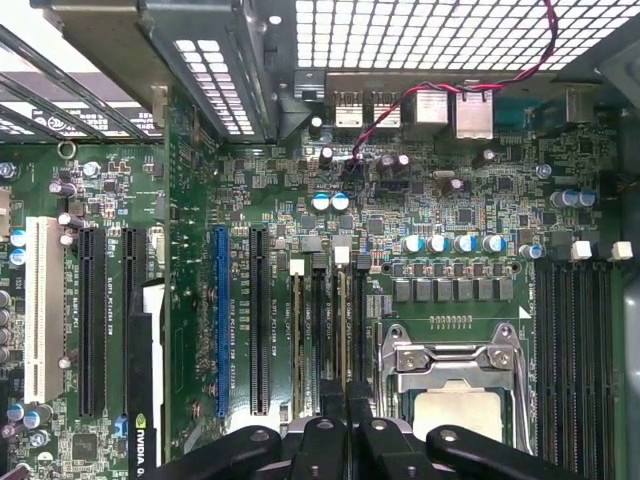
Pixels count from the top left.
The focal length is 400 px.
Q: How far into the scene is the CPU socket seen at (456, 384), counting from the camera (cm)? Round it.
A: 19
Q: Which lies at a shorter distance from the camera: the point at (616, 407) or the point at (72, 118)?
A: point at (72, 118)
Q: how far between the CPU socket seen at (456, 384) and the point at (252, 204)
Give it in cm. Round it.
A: 13
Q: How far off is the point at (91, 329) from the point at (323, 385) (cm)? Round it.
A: 12
